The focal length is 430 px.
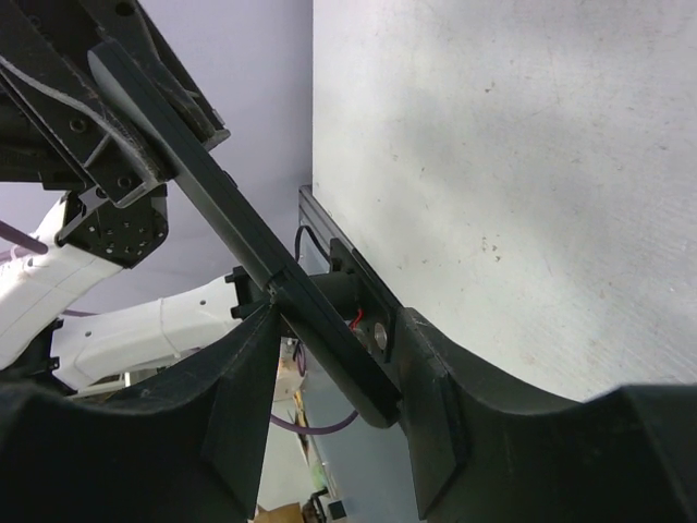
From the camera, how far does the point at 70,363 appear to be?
427 mm

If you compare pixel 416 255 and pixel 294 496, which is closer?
pixel 416 255

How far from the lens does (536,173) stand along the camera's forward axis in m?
0.241

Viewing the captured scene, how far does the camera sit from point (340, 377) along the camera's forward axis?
0.455 ft

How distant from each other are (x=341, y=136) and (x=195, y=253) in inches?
14.47

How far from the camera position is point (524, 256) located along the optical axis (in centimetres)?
25.9

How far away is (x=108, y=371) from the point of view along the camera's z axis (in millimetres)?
451

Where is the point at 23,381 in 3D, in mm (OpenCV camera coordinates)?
(-314, 119, 412)

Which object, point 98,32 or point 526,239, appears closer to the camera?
point 98,32

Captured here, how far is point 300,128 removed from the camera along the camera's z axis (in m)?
0.715

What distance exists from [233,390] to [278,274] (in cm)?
5.8

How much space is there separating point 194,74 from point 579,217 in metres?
0.589

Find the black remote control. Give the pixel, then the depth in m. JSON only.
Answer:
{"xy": [218, 207], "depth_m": 0.135}

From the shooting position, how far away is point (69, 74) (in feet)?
0.521

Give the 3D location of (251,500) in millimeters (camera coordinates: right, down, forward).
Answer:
(-22, 56, 99)

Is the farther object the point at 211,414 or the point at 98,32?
the point at 98,32

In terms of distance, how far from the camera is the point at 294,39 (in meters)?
0.647

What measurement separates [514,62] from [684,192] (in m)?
0.123
